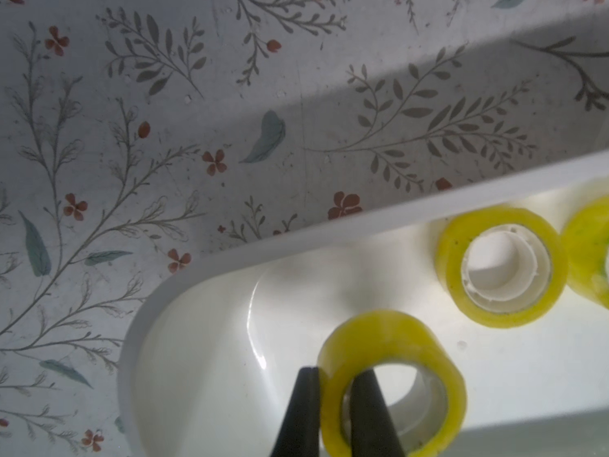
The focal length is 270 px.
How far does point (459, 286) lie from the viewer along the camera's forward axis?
0.365ft

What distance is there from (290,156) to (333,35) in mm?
53

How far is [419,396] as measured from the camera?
97mm

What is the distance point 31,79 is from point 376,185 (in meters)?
0.180

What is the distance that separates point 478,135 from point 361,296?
0.090 meters

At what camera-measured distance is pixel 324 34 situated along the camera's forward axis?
12.1cm

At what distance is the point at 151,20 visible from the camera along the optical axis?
13.5 centimetres

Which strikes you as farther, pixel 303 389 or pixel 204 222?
pixel 204 222

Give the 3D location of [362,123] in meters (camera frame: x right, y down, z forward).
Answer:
(0.027, -0.046, 0.125)

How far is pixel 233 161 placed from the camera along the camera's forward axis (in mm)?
140

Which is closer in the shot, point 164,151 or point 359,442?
point 359,442

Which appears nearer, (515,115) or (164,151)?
(515,115)

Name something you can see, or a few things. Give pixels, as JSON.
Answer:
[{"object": "shallow white plastic storage box", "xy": [238, 252]}, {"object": "yellow-tinted transparent tape roll", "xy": [390, 350]}]

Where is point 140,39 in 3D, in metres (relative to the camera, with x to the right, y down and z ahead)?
(-0.076, -0.084, 0.137)

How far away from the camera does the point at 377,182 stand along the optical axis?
0.128m

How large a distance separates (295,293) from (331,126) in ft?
0.261

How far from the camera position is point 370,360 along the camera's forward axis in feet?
0.267

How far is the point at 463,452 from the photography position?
5.61 inches
